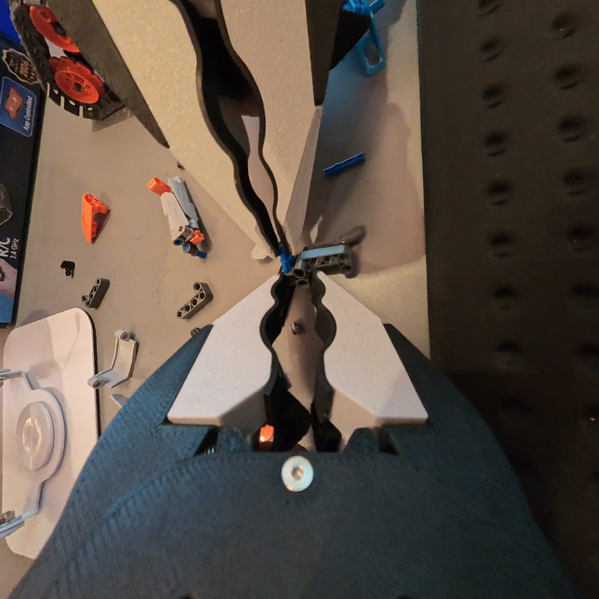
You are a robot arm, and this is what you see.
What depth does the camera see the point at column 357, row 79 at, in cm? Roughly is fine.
I'd estimate 15 centimeters.
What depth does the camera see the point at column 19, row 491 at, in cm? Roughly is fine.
I'd estimate 26 centimeters.
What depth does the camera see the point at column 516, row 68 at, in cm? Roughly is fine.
I'd estimate 10 centimeters.
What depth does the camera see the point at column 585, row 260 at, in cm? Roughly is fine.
I'd estimate 9 centimeters.
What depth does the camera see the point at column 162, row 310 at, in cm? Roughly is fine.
I'd estimate 20 centimeters.
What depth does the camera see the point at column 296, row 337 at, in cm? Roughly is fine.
I'd estimate 16 centimeters.
